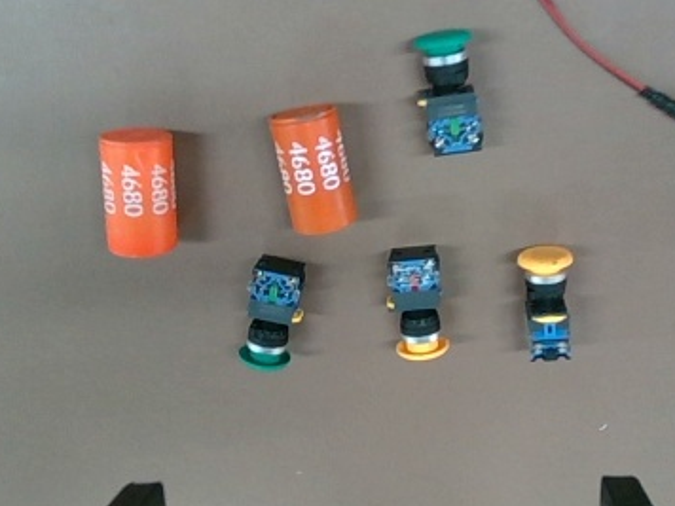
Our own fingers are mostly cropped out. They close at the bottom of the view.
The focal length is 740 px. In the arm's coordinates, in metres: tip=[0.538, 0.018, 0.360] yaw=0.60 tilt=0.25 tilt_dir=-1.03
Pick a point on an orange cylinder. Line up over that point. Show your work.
Orange cylinder: pixel (311, 162)
Spot straight below the gripper: (426, 133)
Offset right in the picture ~ -0.073 m
Offset up in the picture ~ -0.008 m
Picture right, in the arm's axes = (cos(yaw), sin(yaw)) = (cos(0.60), sin(0.60)) = (0.825, 0.565)
Picture up, in the arm's axes = (-sin(yaw), cos(yaw)) = (-0.565, 0.825)
Move = offset right * picture right + offset up * picture up = -0.073 * (0.825, 0.565) + (-0.008) * (-0.565, 0.825) = (-0.056, -0.048) m
Target = tip + move = (0.538, 0.018) + (-0.056, -0.048) = (0.482, -0.030) m
Distance to move = sqrt((-0.056)**2 + (-0.048)**2) = 0.074 m
Lined up to begin with (within 0.02 m)? 0.074 >= 0.02, so no
